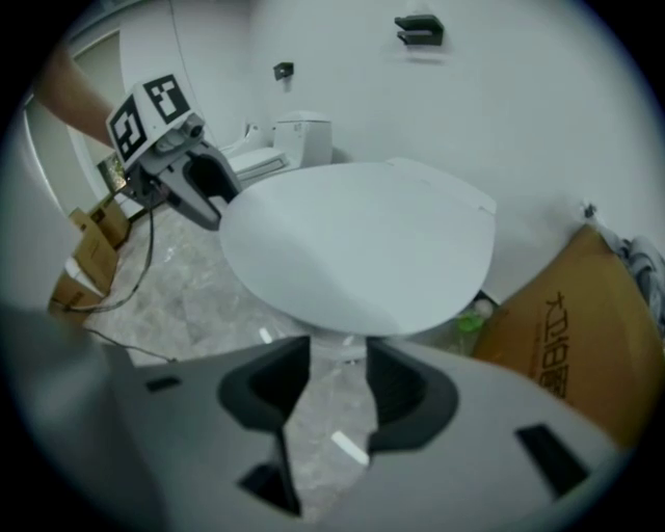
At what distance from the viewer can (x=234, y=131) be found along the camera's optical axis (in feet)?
4.940

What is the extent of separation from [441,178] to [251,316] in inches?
35.96

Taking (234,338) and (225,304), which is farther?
(225,304)

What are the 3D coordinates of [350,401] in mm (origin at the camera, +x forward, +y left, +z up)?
(436, -53, -489)

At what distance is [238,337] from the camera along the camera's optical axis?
1.836 feet

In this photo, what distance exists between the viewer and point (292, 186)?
21.1cm

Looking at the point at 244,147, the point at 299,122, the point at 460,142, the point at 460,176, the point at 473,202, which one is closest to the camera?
the point at 473,202

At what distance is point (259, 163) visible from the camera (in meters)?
0.630

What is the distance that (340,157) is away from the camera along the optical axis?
96.4cm

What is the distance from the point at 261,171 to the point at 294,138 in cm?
28.0

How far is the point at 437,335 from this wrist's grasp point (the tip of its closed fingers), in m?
0.719

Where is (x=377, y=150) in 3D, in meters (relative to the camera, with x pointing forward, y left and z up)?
(0.737, -0.232, 0.611)

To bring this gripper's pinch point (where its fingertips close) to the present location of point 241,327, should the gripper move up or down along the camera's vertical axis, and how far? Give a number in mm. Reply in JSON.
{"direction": "down", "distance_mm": 235}

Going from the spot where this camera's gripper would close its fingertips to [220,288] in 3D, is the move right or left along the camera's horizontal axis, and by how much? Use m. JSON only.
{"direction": "left", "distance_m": 0.599}

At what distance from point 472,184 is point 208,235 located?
5.306 feet

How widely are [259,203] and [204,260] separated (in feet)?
3.299

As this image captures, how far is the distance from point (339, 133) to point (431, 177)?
30.18 inches

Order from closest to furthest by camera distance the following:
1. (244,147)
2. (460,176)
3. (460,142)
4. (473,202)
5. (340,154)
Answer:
(473,202)
(460,142)
(460,176)
(340,154)
(244,147)

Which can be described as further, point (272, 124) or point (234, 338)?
point (272, 124)

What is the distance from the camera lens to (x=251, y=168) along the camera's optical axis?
620 millimetres

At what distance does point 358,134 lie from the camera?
2.495 ft

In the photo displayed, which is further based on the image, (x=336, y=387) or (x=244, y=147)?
(x=244, y=147)

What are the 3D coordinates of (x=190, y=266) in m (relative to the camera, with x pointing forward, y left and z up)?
(0.797, 0.935, -0.033)

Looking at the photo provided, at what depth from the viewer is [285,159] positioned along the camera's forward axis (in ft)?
2.360

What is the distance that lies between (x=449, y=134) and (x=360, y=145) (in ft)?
1.675

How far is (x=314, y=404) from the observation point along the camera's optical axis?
42.5cm

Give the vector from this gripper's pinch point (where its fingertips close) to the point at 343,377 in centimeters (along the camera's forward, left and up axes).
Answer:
(38.2, -3.6, -36.7)
